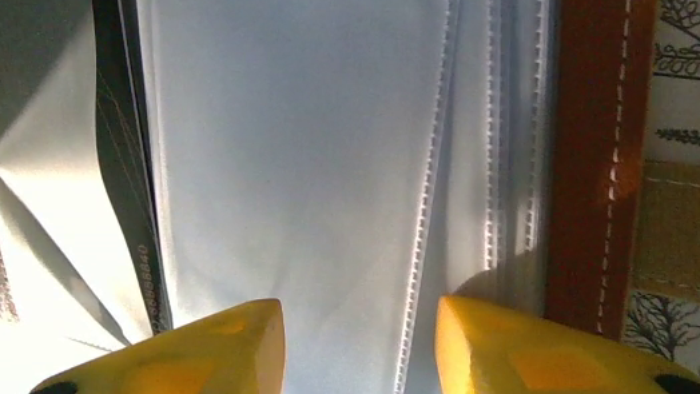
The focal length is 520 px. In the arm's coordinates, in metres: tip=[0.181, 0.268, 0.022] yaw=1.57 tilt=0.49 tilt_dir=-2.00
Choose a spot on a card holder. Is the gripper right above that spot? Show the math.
Card holder: at (297, 83)
Going straight down, the gripper lands at: (371, 313)
Error right in the image ≈ -0.013 m
Error up in the image ≈ 0.043 m
Image right, in the arm's axes = (cos(yaw), sin(yaw)) = (cos(1.57), sin(1.57)) = (0.001, 1.000)
Image up, in the arm's axes = (-sin(yaw), cos(yaw)) = (-1.000, 0.001)
Move = error right × image right + error up × image up = -0.013 × (0.001, 1.000) + 0.043 × (-1.000, 0.001) = (-0.043, -0.013) m
Goal = tip + move = (0.181, 0.268) + (-0.043, -0.013) = (0.138, 0.255) m
Length of the move = √((-0.043)² + (-0.013)²) = 0.045 m
Lined up (within 0.02 m)? 0.045 ≥ 0.02, so no
